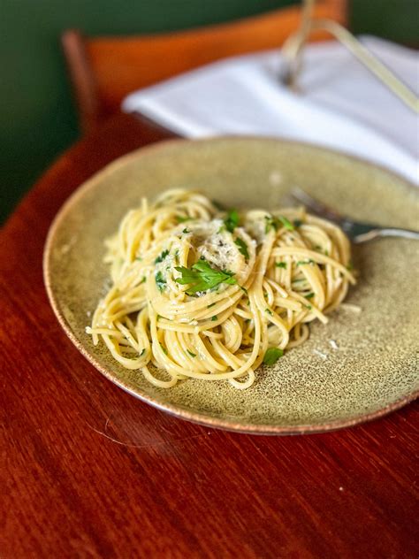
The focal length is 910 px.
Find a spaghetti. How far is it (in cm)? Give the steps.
Pixel: (217, 287)
Edge pixels: (95, 311), (349, 261)
Span in pixels = √((349 − 95)² + (311 − 261)²) = 259 px
Actual span ≈ 16.1 cm
Distance = focal length × actual span ÷ span in pixels = 910 × 16.1 ÷ 259 = 56.6 cm
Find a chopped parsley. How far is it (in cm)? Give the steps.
Pixel: (202, 277)
Edge pixels: (176, 278), (234, 278)
Span in pixels = 234 − 176 = 58 px
Actual span ≈ 3.5 cm
Distance = focal length × actual span ÷ span in pixels = 910 × 3.5 ÷ 58 = 54.9 cm
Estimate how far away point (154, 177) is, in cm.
68.5
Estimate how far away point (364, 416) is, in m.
0.49
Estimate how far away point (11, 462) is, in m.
0.50
